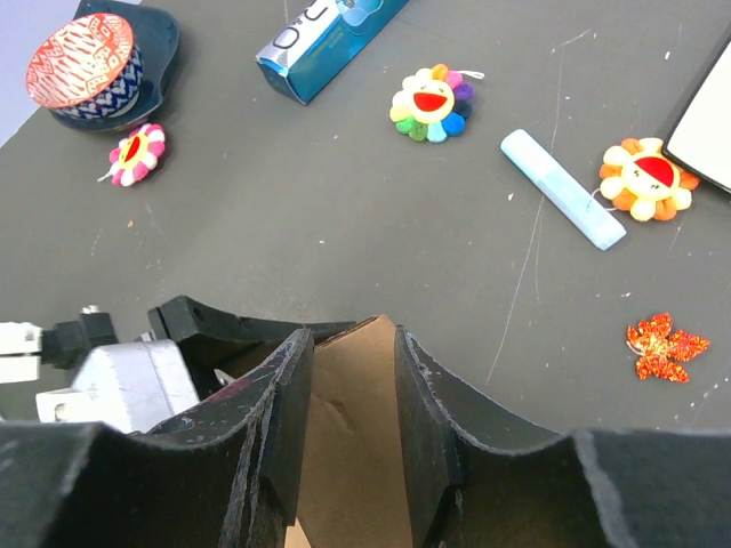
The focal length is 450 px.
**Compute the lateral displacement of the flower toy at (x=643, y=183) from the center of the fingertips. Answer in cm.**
right: 20.7

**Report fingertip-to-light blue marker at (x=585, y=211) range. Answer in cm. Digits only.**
25.7

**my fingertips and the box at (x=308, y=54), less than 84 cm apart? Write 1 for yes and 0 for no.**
1

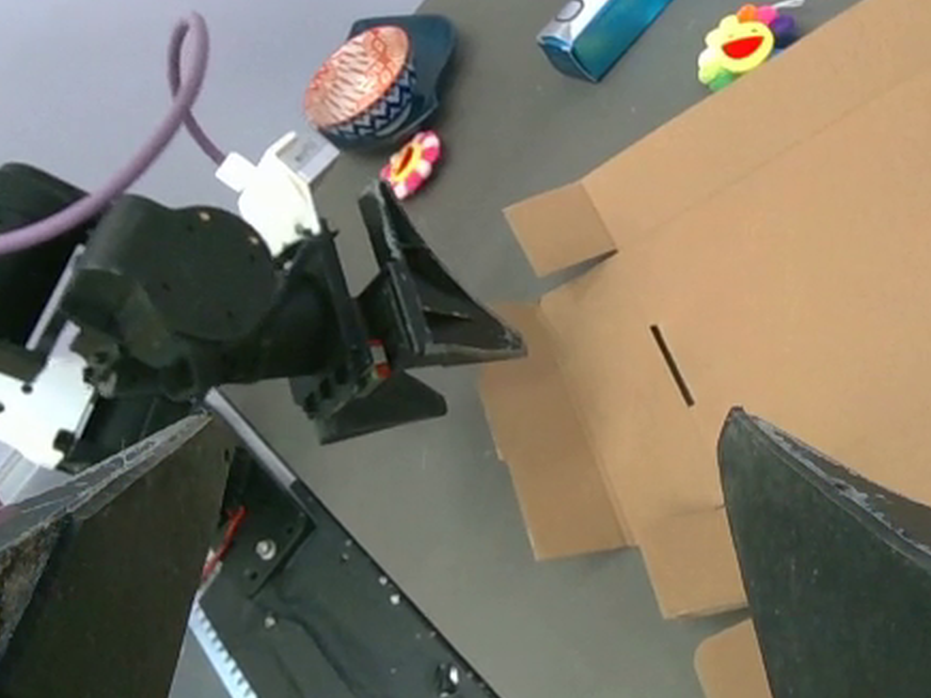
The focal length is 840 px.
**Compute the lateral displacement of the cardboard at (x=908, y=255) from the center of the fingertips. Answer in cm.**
right: 23.8

